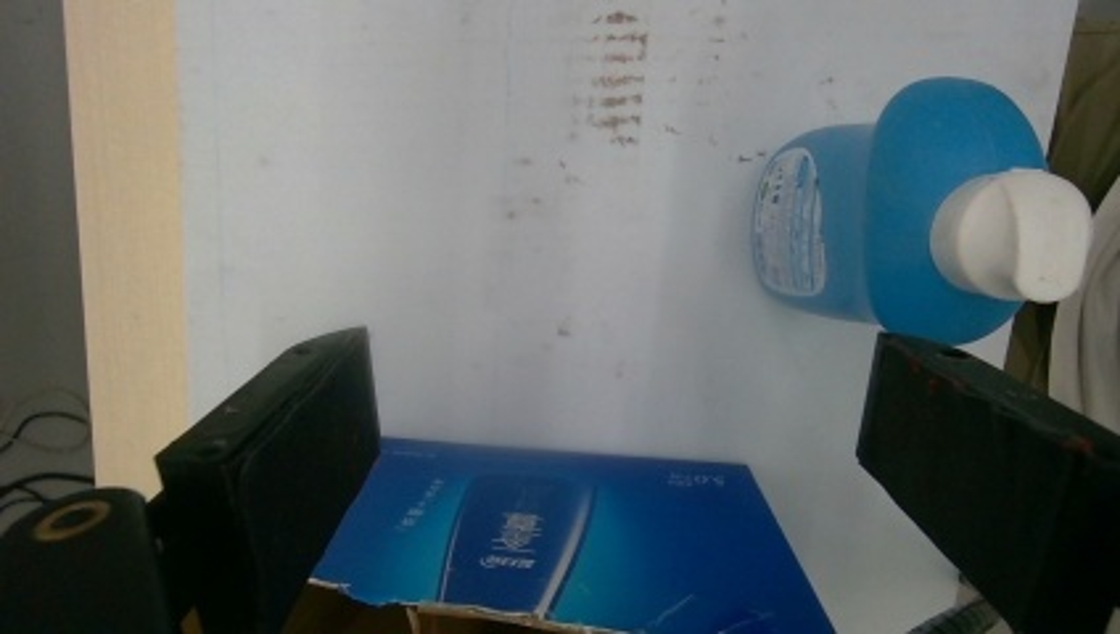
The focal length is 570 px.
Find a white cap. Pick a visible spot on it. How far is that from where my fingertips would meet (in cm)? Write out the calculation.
Where the fingertips would meet: pixel (612, 351), depth ≈ 11.2 cm
White cap: pixel (1013, 220), depth ≈ 13.8 cm
Forward = object depth - fingertip depth = 13.8 - 11.2 = 2.6 cm
Right of the fingertips ≈ 10.0 cm
Down from the fingertips ≈ -3.0 cm
Distance = √(forward² + right² + down²) = √(2.6² + 10.0² + (-3.0)²) = 10.8 cm
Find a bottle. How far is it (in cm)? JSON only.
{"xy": [920, 228], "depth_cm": 16.1}
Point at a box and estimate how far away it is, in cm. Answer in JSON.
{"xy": [545, 540], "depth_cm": 25.4}
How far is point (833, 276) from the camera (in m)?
0.209
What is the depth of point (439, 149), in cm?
33.8
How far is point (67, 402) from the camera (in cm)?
108.6
